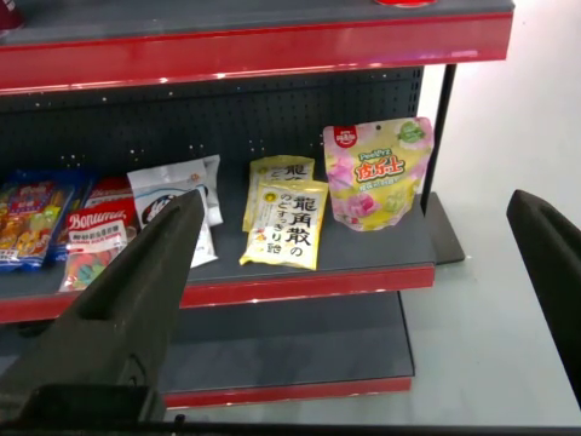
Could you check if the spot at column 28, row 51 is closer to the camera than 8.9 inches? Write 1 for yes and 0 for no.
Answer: 0
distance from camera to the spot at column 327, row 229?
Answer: 28.5 inches.
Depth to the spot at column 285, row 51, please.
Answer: 13.8 inches.
